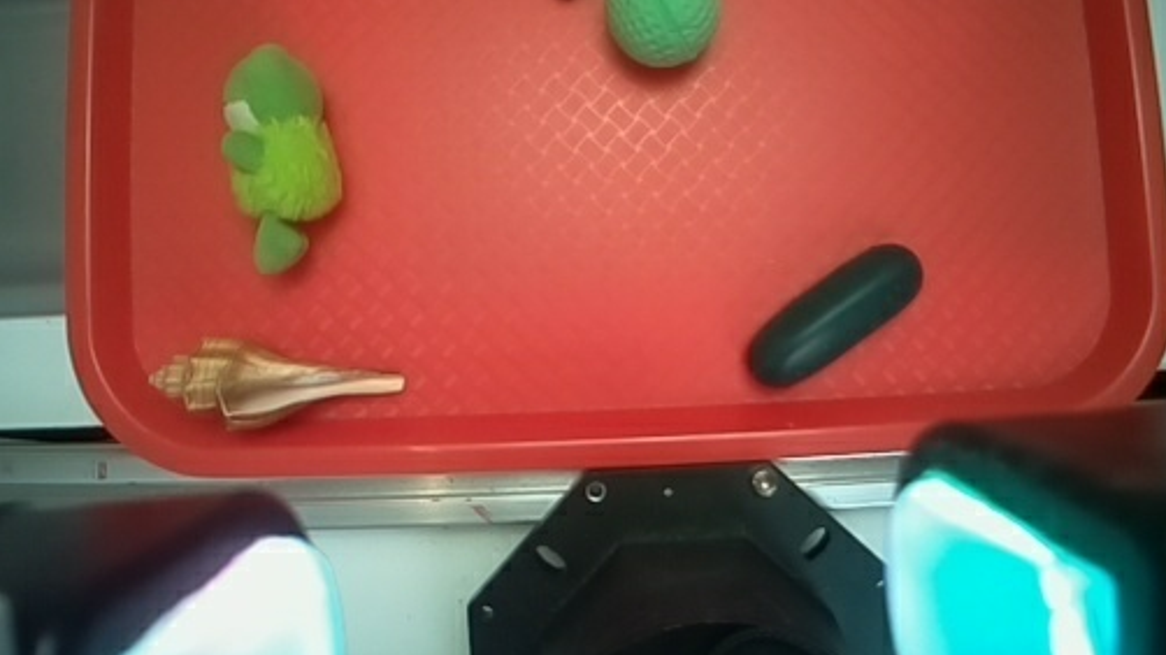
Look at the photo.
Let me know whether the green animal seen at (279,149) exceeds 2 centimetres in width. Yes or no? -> Yes.
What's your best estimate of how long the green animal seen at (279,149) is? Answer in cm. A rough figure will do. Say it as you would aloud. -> Seven centimetres.
